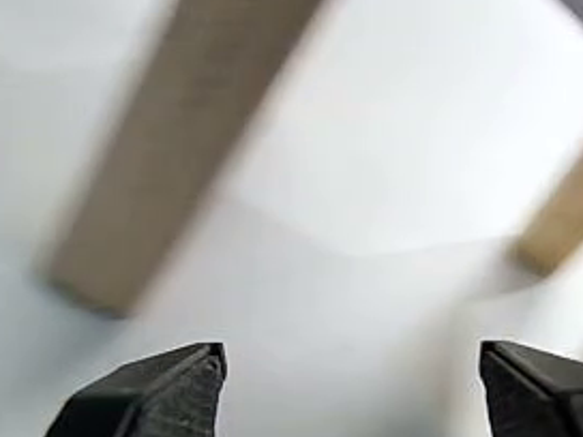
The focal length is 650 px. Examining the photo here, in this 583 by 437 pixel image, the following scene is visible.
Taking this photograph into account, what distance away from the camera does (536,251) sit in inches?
14.98

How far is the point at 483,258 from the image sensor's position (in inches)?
14.42

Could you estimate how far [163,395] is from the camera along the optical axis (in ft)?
0.245

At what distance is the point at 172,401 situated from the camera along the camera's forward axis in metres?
0.077

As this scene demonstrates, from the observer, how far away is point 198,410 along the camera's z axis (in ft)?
0.288

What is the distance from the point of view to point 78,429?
0.222 ft

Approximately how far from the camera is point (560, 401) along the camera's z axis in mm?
68

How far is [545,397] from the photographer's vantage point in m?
0.070
